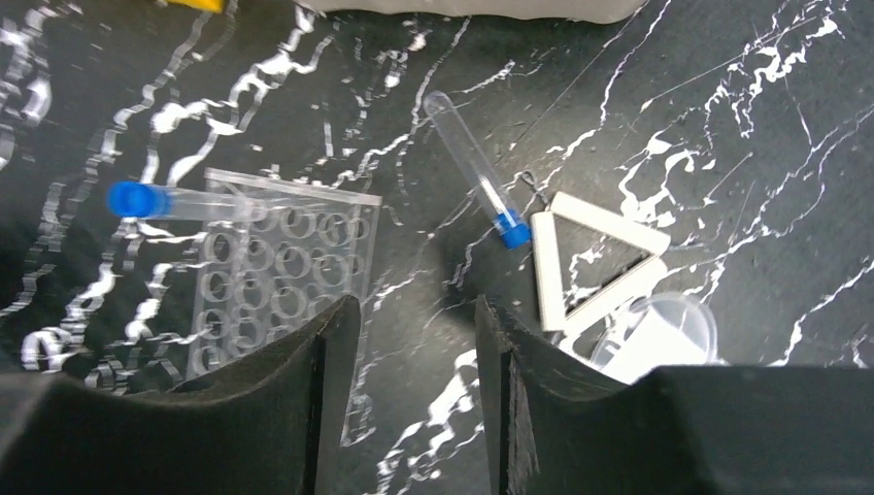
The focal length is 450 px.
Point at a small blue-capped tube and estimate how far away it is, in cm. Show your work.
Pixel: (457, 136)
Opposite edges: (429, 93), (522, 245)
Size in pixels = √((522 - 429)² + (245 - 93)²) = 178 px
Actual size ≈ 8.7 cm
Distance = focal length × actual size / size in pixels = 450 × 8.7 / 178 = 22.0 cm
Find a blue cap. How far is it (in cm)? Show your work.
Pixel: (137, 200)
Opposite edges: (138, 183), (138, 217)
Size in pixels = 217 - 183 = 34 px
Actual size ≈ 1.2 cm
Distance = focal length × actual size / size in pixels = 450 × 1.2 / 34 = 15.9 cm
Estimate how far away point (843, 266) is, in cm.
19.5
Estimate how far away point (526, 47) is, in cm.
21.1
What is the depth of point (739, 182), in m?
0.200
